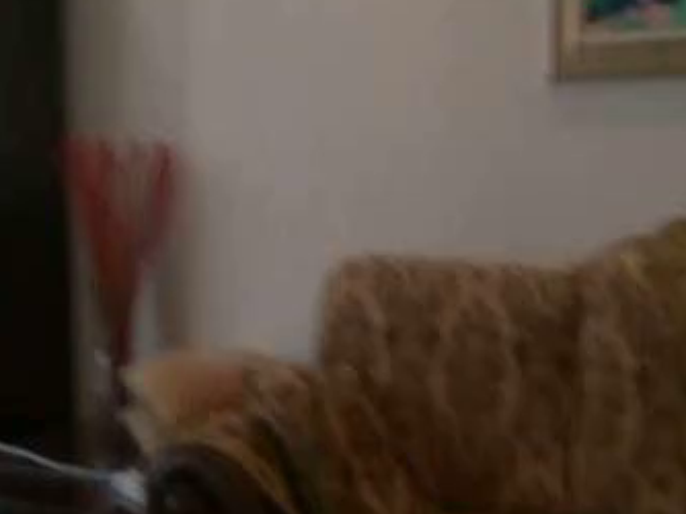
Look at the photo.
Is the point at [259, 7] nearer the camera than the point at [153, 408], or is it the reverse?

point at [153, 408]

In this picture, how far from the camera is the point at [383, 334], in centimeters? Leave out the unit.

193

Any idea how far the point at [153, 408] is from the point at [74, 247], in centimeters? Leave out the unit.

105

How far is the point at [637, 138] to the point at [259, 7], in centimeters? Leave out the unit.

134

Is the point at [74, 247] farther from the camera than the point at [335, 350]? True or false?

True.

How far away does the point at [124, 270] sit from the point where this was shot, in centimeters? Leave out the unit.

246

